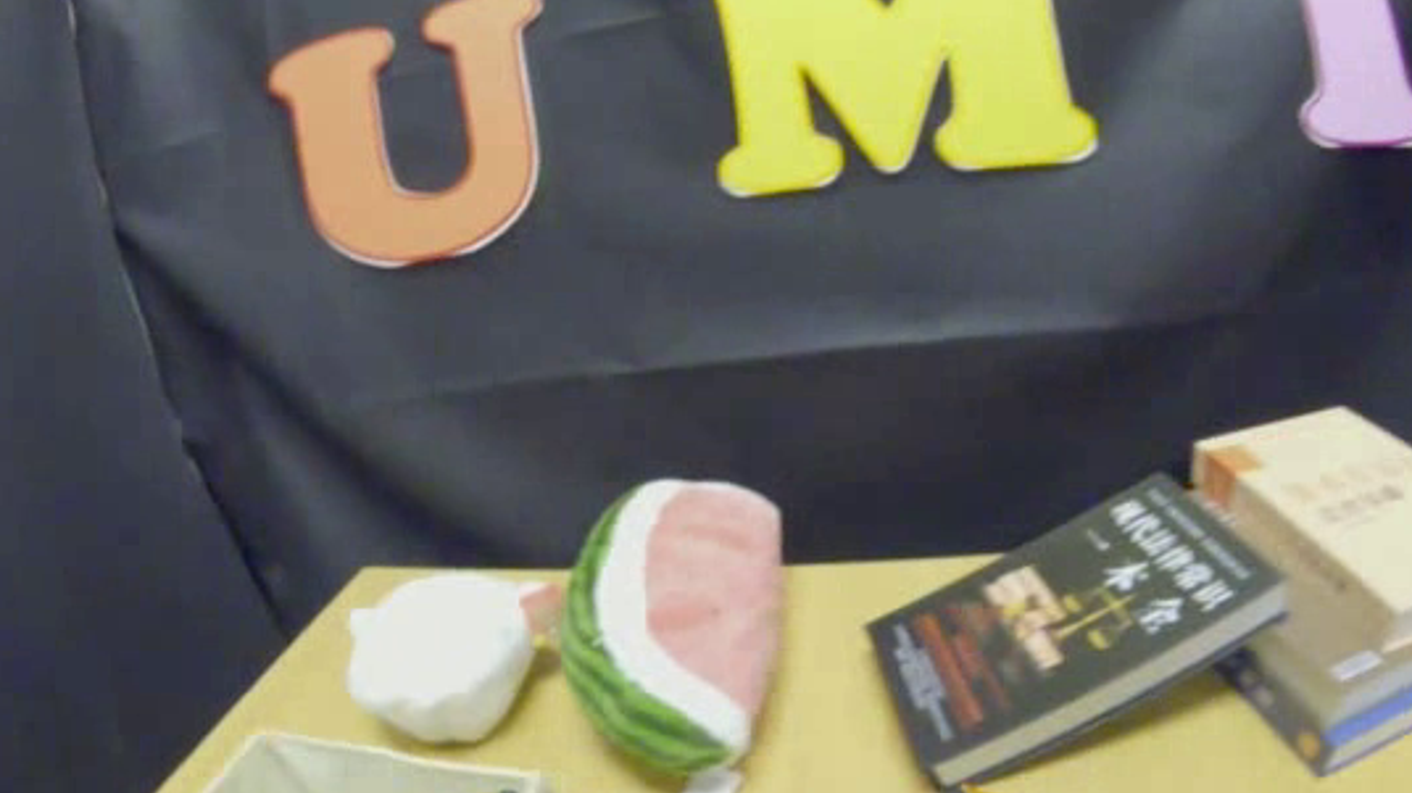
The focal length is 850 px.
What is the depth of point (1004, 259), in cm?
74.9
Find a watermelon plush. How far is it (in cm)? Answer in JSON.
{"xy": [665, 638], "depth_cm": 52.8}
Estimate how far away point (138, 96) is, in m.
0.78
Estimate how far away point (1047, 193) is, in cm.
71.8
